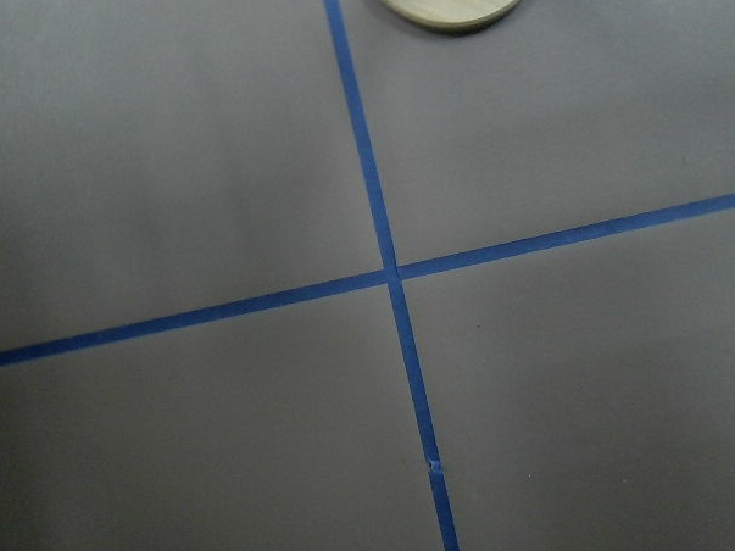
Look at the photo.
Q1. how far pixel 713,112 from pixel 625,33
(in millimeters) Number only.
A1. 78

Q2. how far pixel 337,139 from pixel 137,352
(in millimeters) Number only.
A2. 196

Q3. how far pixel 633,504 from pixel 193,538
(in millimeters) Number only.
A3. 299

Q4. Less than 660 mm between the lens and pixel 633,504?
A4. Yes

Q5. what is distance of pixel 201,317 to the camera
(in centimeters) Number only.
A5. 38.1

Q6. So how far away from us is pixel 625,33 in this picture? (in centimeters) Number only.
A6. 37.0

